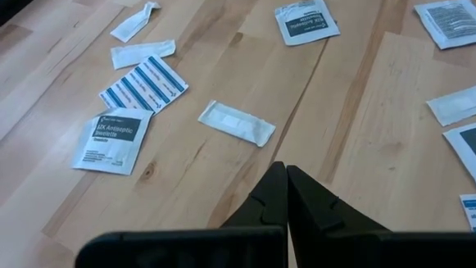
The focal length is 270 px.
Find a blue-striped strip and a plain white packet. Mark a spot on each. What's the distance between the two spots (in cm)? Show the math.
Blue-striped strip: pixel (144, 83), depth ≈ 23.9 cm
Plain white packet: pixel (238, 122), depth ≈ 21.0 cm
Difference in the image plane ≈ 9.5 cm
Depth difference = 23.9 - 21.0 = 2.9 cm
Distance = sqrt(difference in the image plane^2 + depth difference^2) = sqrt(9.5^2 + 2.9^2) = 9.9 cm
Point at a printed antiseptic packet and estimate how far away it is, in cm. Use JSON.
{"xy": [111, 139], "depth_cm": 21.3}
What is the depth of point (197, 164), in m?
0.20
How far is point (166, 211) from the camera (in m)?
0.18
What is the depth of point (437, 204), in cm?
16.6
